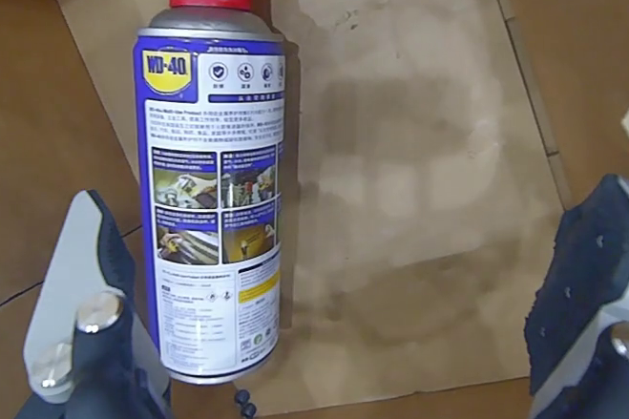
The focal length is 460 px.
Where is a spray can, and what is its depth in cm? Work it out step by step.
Pixel: (209, 63)
Edge pixels: (140, 159), (278, 159)
Apparent span = 278 − 140 = 138 px
Actual span ≈ 5.7 cm
Distance = focal length × actual span / apparent span = 460 × 5.7 / 138 = 19.0 cm
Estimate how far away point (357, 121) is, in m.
0.227
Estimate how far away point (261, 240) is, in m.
0.204
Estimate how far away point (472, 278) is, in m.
0.231
